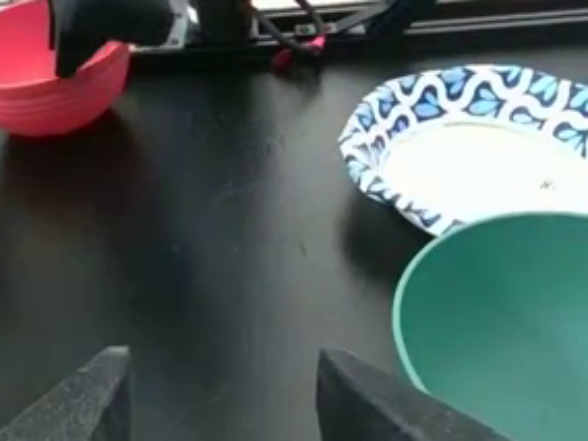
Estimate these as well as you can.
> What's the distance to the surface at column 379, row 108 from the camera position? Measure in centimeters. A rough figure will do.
50 cm
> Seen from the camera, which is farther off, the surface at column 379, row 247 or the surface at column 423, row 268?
the surface at column 379, row 247
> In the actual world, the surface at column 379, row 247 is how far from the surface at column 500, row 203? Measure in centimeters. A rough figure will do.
9 cm
